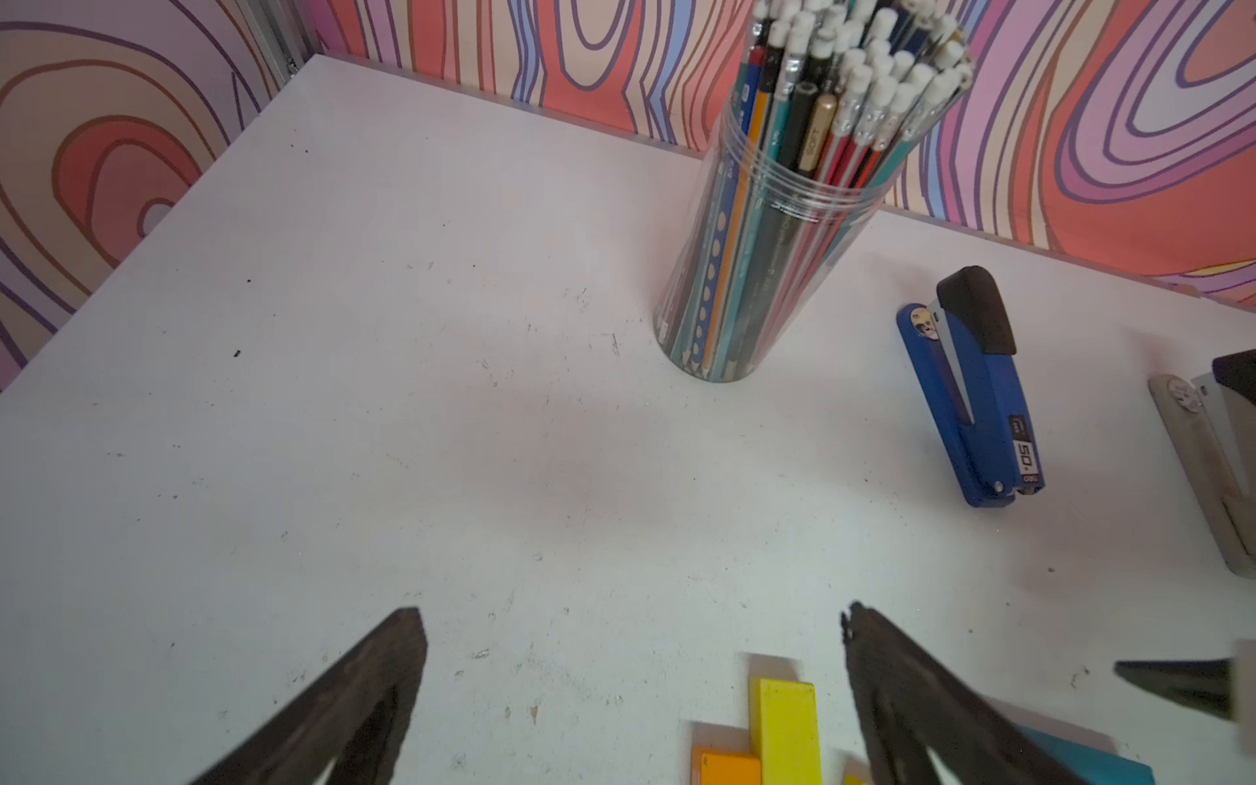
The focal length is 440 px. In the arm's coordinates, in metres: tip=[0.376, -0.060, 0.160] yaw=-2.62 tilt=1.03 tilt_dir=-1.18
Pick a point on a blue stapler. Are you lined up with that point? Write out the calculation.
Blue stapler: at (973, 406)
Where the gripper would land, going straight down: (573, 655)
Offset right in the image: about 0.251 m
Offset up in the image: about 0.132 m
Image right, in the arm's axes = (cos(yaw), sin(yaw)) = (cos(-2.62), sin(-2.62)) = (-0.867, -0.498)
Image up, in the arm's axes = (-sin(yaw), cos(yaw)) = (0.498, -0.867)
Move = offset right * image right + offset up * image up = 0.251 * (-0.867, -0.498) + 0.132 * (0.498, -0.867) = (-0.152, -0.239) m
New position = tip + move = (0.376, -0.060) + (-0.152, -0.239) = (0.224, -0.299) m
Length of the move = sqrt((-0.152)^2 + (-0.239)^2) = 0.283 m
Lined up (within 0.02 m)? 0.283 >= 0.02, so no
